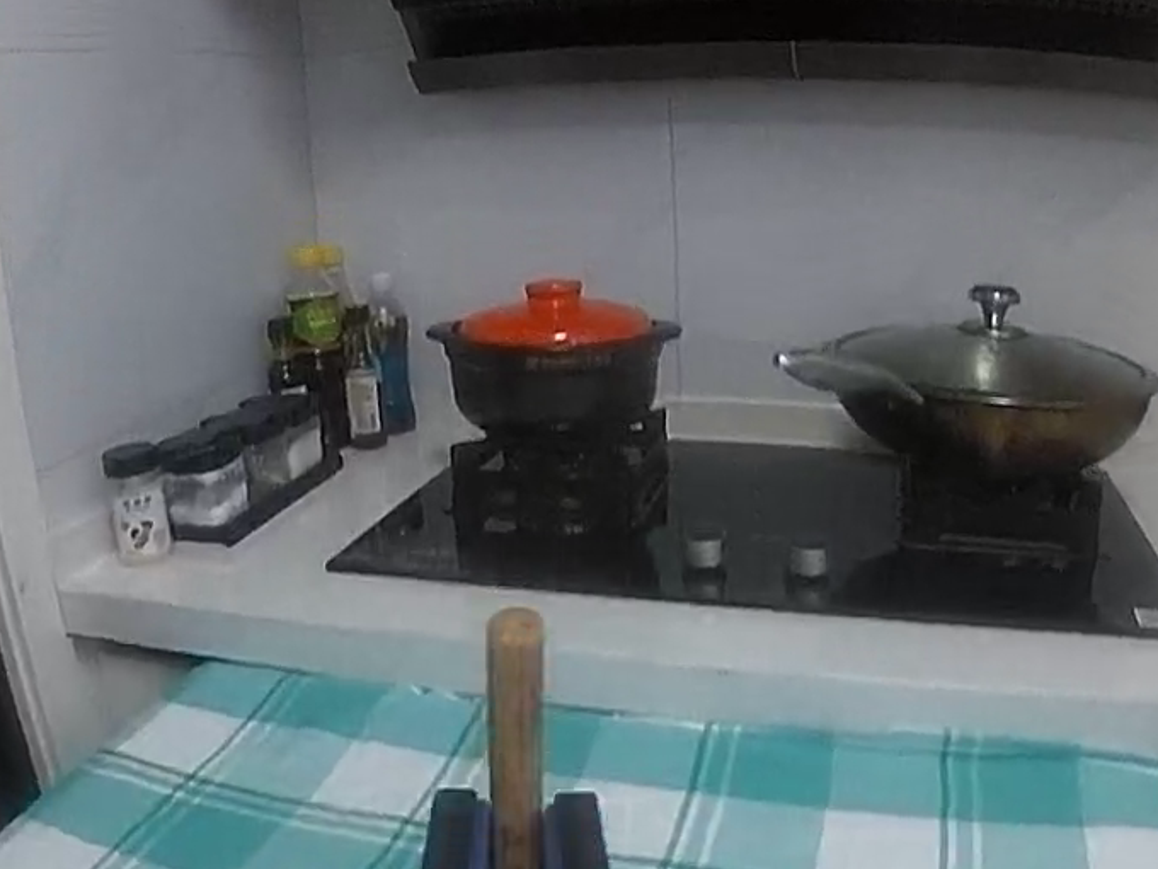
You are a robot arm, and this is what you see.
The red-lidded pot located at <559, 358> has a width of 201 mm.
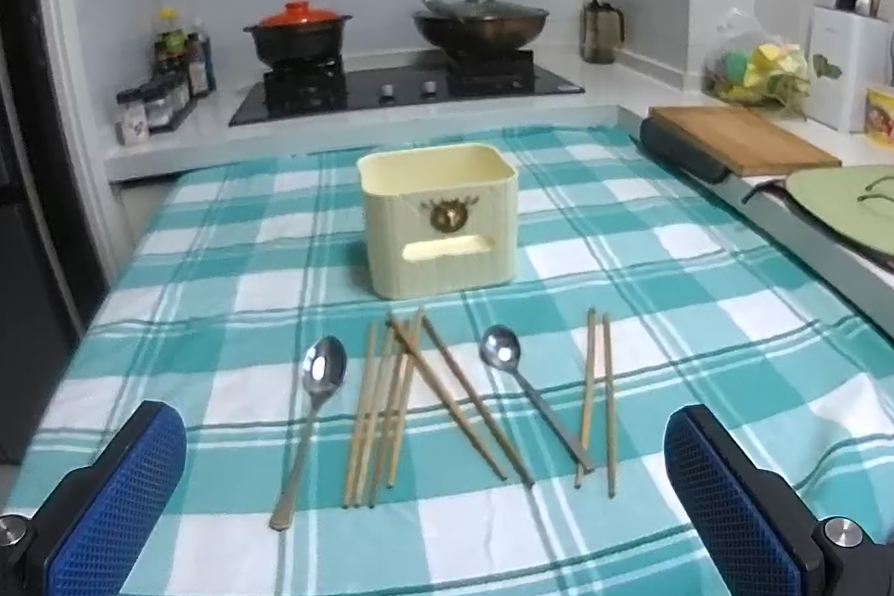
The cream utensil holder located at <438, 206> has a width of 157 mm.
